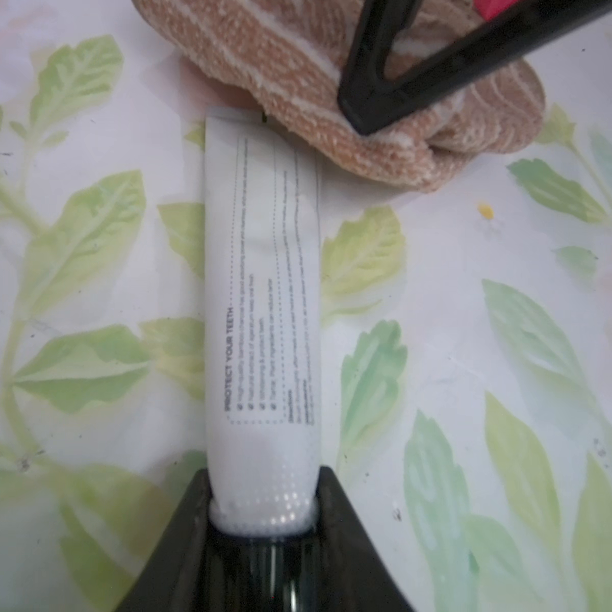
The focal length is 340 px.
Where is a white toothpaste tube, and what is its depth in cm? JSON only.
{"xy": [262, 169], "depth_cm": 13.0}
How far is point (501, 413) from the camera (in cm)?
12.1
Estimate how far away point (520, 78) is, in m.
0.129
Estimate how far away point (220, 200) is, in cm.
12.2
